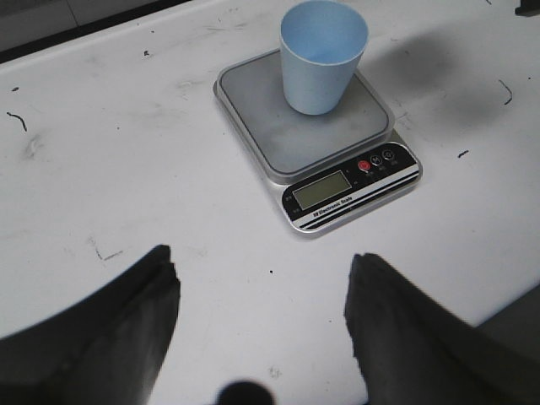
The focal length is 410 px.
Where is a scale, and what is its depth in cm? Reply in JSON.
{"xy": [334, 164], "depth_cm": 40.2}
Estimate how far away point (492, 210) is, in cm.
41.1
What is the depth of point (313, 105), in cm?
39.2
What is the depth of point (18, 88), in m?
0.461
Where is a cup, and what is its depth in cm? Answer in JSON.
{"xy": [323, 35], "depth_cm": 38.6}
